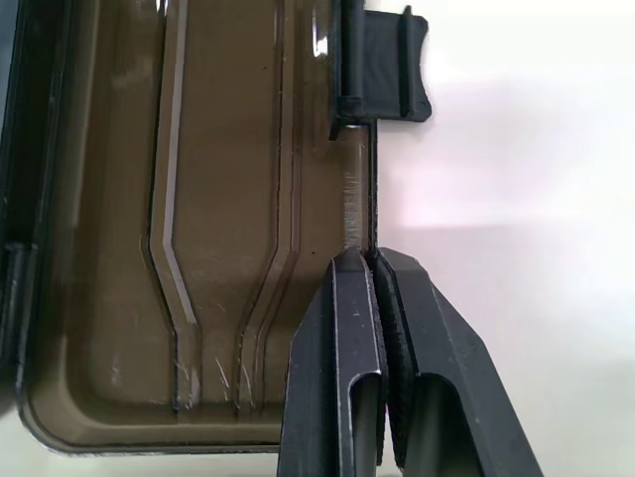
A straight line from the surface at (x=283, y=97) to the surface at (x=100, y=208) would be 57 mm long.
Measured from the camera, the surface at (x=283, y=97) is 110 mm away.
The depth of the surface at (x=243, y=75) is 110 mm.
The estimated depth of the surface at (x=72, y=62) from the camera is 104 mm.
